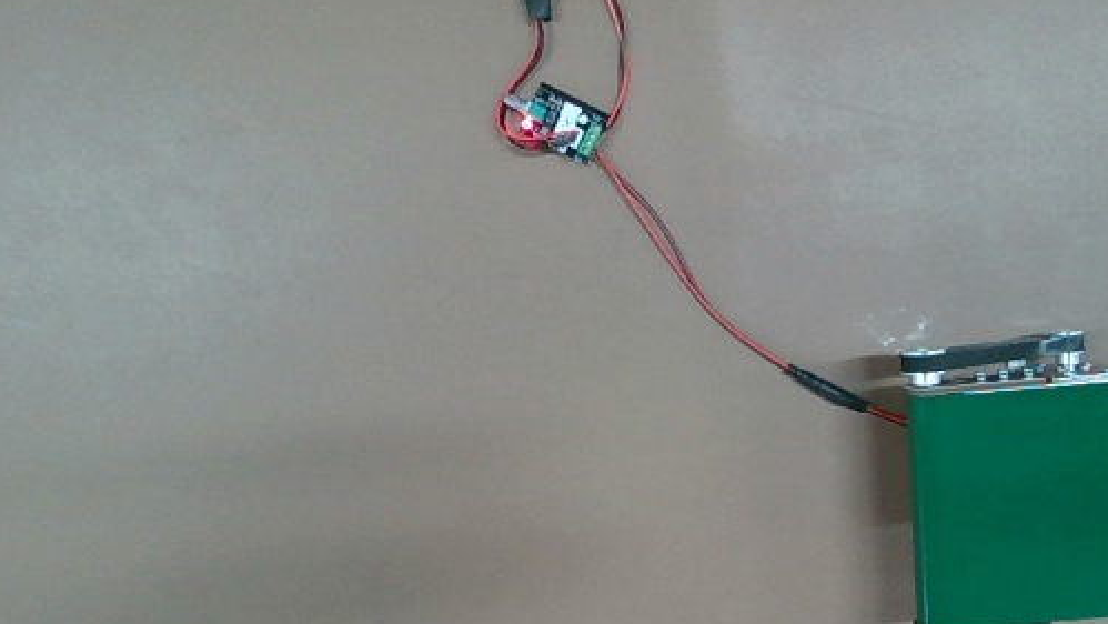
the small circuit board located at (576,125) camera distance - 54.7 centimeters
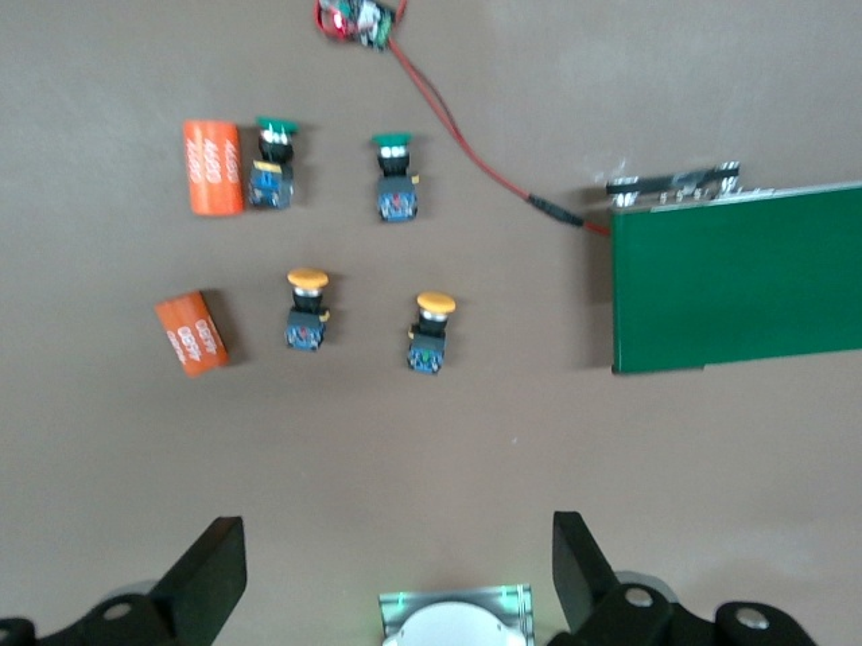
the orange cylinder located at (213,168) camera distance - 46.7 centimeters
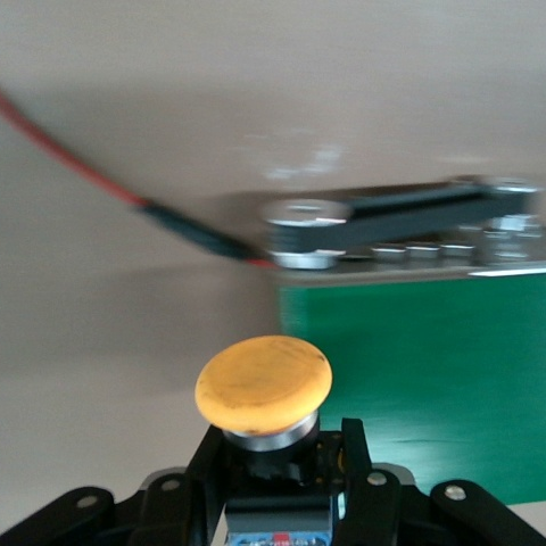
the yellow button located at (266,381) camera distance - 12.0 centimeters
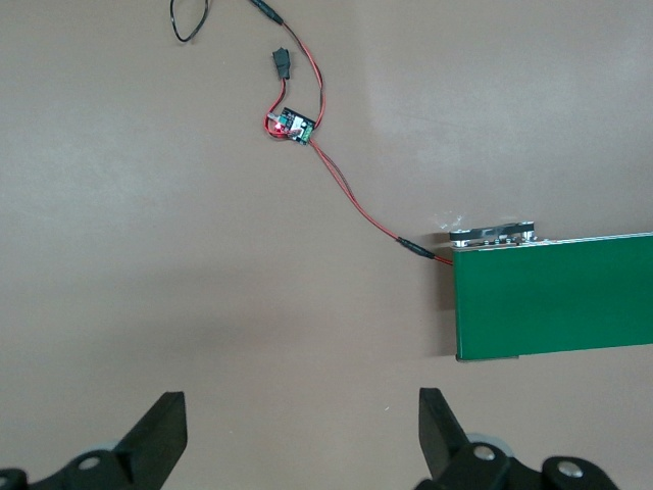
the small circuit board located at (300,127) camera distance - 54.7 centimeters
